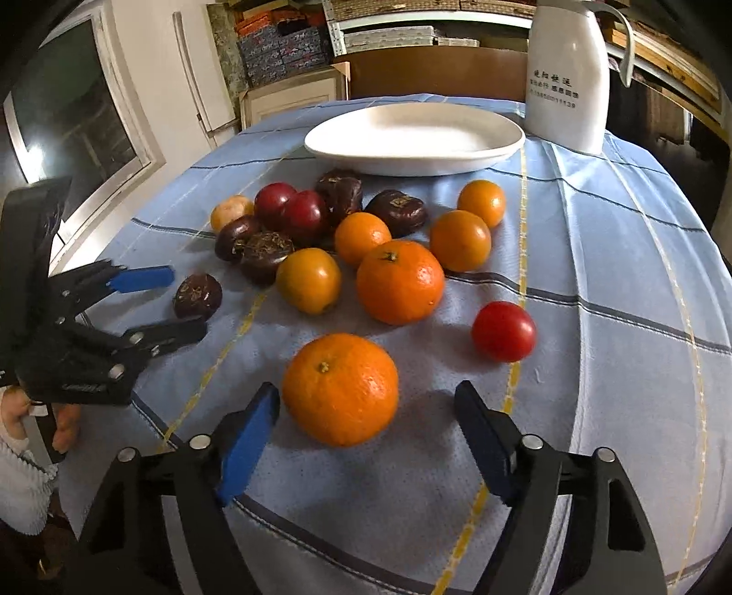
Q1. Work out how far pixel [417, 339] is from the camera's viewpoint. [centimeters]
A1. It's roughly 14.5 cm from the lens.

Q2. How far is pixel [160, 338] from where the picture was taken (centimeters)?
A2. It's roughly 12.7 cm from the lens.

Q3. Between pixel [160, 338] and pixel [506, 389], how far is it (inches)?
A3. Roughly 7.2 in.

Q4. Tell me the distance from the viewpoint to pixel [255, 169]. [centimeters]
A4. Estimated at 35.0 cm.

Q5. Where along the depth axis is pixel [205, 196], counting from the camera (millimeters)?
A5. The camera is 335 mm from pixel [205, 196].

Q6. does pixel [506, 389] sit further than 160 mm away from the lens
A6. no

